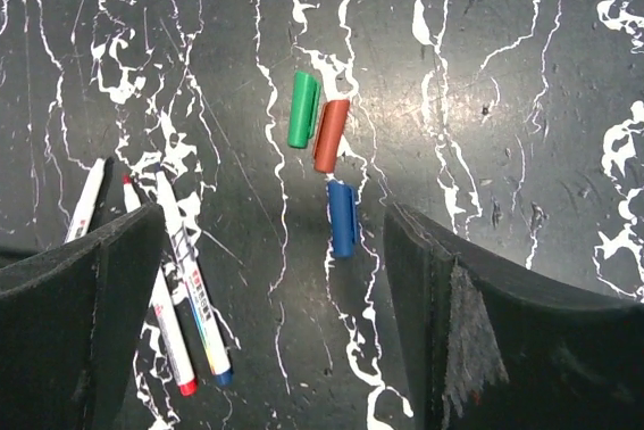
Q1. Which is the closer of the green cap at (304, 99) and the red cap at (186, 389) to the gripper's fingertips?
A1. The green cap

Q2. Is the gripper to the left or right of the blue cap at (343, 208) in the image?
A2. Left

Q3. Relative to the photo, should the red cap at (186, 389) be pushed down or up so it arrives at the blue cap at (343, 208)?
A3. Up

